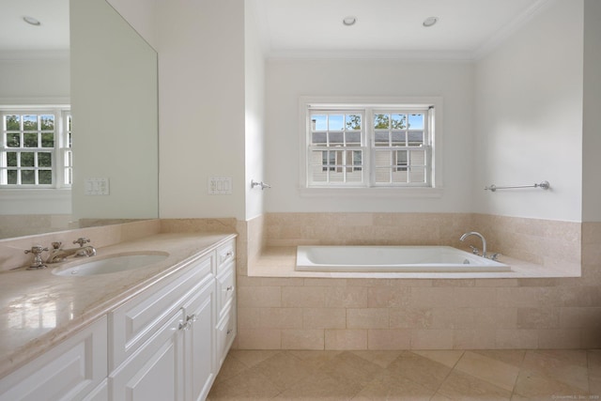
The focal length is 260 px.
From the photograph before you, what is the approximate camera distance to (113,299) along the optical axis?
672 mm

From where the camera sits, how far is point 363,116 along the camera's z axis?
9.93 ft

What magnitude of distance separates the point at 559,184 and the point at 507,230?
0.62 meters

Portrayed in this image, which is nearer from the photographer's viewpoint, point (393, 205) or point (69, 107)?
point (69, 107)

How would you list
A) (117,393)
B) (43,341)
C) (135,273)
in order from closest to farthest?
(43,341), (117,393), (135,273)

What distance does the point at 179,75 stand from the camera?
6.34 ft

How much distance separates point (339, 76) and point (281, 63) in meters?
0.65

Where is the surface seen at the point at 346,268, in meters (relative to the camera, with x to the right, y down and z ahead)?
(0.36, 0.52, 2.03)

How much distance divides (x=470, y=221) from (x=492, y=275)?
45.3 inches

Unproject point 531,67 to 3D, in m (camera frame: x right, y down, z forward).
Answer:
(1.99, -1.15, 2.28)

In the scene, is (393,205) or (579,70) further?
(393,205)

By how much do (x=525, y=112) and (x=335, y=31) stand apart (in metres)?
1.85

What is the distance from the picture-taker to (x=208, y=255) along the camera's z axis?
141 centimetres

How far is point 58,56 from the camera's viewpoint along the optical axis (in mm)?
1163

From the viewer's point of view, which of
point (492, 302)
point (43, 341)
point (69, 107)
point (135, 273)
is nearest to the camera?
point (43, 341)

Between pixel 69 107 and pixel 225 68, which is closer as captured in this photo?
pixel 69 107

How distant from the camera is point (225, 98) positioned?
76.4 inches

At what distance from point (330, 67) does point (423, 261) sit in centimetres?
227

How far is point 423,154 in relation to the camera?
9.93 feet

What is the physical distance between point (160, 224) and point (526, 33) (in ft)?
11.4

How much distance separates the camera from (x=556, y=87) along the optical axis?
2066 mm

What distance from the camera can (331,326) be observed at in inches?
74.7

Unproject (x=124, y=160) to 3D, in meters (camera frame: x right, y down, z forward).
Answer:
(-1.11, -0.25, 1.67)
